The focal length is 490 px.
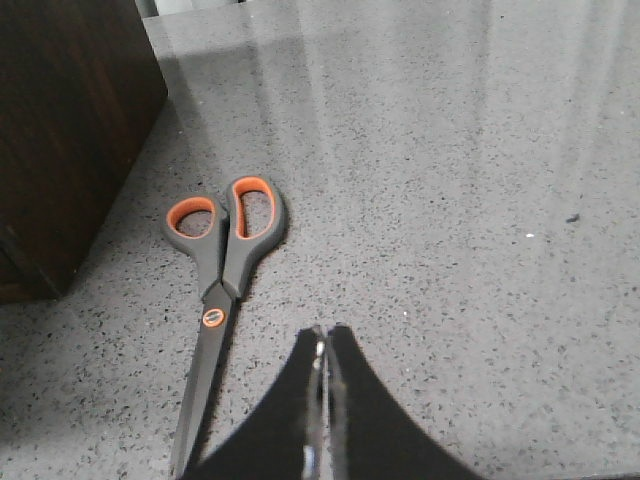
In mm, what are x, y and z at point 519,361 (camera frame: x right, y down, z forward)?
(86, 58, 216)

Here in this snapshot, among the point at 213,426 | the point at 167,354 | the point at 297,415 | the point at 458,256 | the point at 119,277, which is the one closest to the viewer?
the point at 297,415

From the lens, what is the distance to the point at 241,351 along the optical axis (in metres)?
0.241

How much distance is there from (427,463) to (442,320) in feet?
0.589

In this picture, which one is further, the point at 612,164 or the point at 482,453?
the point at 612,164

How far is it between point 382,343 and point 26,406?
171mm

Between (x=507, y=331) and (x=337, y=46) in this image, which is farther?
(x=337, y=46)

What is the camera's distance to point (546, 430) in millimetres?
193

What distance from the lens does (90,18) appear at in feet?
1.125

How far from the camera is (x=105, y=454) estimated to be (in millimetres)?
211

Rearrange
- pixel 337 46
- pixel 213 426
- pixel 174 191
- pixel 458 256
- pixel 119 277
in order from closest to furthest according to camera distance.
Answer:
pixel 213 426
pixel 458 256
pixel 119 277
pixel 174 191
pixel 337 46

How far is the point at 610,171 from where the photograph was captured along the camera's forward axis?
303 mm

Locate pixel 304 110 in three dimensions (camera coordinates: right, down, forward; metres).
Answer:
(-0.017, -0.102, 0.419)

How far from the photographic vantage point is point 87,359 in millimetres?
250

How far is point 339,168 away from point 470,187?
0.091 metres

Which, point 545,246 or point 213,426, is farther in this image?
point 545,246

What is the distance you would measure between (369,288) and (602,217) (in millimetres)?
137

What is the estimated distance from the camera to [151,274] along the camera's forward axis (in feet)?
0.956

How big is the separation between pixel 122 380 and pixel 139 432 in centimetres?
3.2

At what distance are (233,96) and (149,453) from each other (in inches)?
13.09

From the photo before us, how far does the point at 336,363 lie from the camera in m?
0.093

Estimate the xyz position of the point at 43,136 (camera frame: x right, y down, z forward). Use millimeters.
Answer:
(-157, -52, 276)

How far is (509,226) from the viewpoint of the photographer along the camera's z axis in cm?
27.9
